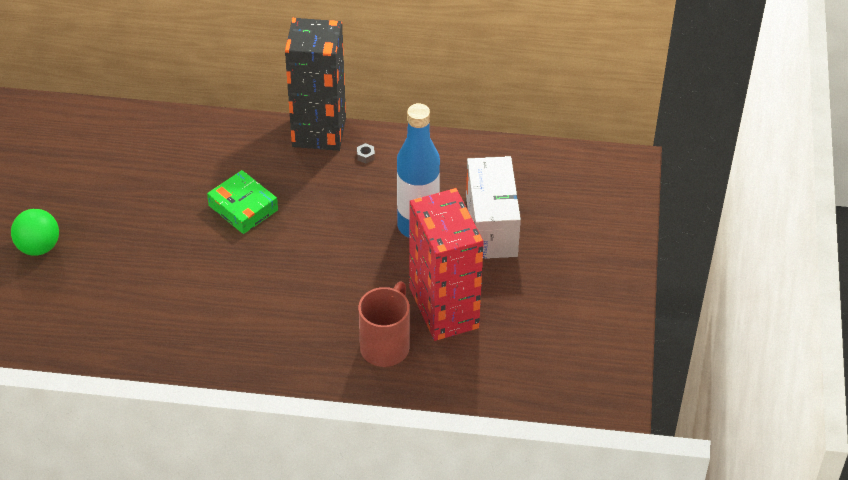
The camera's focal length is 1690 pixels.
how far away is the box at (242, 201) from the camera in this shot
8.1 ft.

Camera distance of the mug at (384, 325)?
7.3 ft.

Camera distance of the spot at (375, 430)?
5.3 ft.

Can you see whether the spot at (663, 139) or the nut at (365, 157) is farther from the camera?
The spot at (663, 139).

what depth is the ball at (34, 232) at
7.8 ft.

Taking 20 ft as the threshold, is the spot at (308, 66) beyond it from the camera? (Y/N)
N.

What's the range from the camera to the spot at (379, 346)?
7.4 ft.

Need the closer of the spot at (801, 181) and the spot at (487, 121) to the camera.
The spot at (801, 181).

